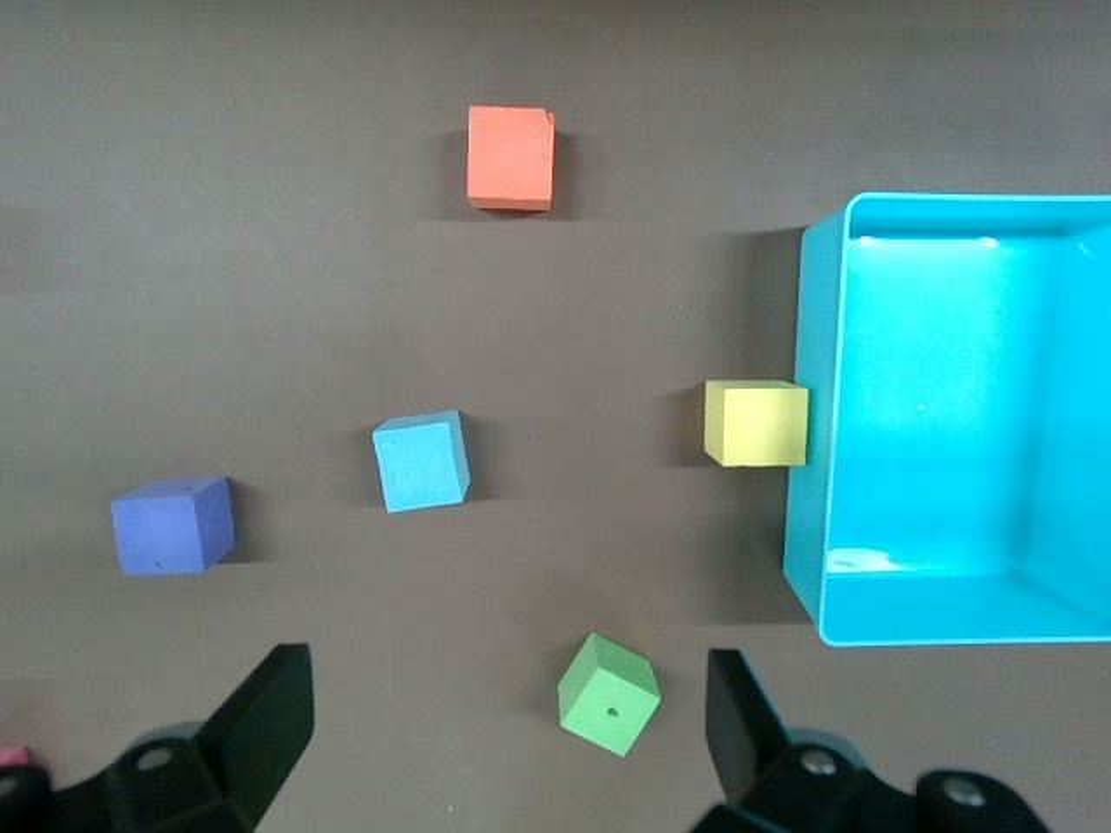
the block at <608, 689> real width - 8 cm
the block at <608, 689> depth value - 53 cm
